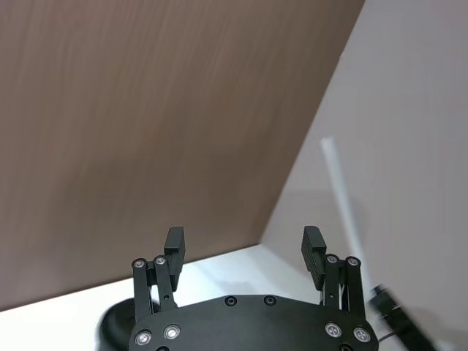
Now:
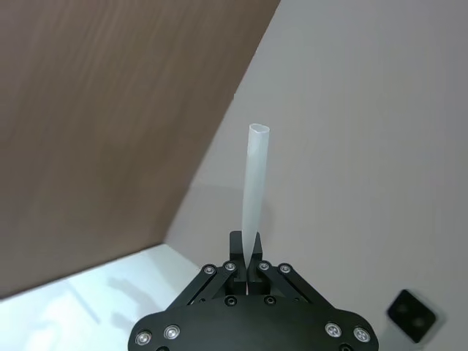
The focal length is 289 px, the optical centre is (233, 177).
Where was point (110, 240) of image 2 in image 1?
[216, 236]
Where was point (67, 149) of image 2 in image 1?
[188, 157]
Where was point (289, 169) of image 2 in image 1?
[380, 169]
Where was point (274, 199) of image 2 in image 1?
[366, 200]
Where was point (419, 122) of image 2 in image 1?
out of view
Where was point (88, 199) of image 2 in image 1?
[201, 198]
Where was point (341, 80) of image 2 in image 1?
[433, 73]
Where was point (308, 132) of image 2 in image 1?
[398, 131]
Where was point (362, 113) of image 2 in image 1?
[460, 105]
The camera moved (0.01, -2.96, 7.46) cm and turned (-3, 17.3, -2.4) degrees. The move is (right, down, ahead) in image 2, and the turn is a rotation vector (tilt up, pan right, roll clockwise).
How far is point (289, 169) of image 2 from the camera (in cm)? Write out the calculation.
In image 1: (380, 169)
Lens distortion: small
Corrected for the turn = (380, 169) rotated by (3, -17.3, 2.4) degrees = (283, 159)
Disparity in y = 159 - 169 = -10 px
Pixels from centre = 159 - 177 = -18 px
Depth = (focal length × move down - pixels from centre × move ahead) / disparity = (289 × (-2.96) - (-18) × 7.46) / (-10) = (-855.44 - (-134.28)) / (-10) = -721.16 / (-10) = 72.1 cm
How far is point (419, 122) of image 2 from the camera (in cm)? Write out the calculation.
In image 1: out of view, so can't triangulate
Depth by eye ≈ 60.1 cm
